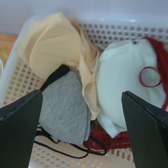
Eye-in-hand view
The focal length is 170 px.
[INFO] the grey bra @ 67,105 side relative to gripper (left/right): left
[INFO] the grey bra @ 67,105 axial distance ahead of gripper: 0.057 m
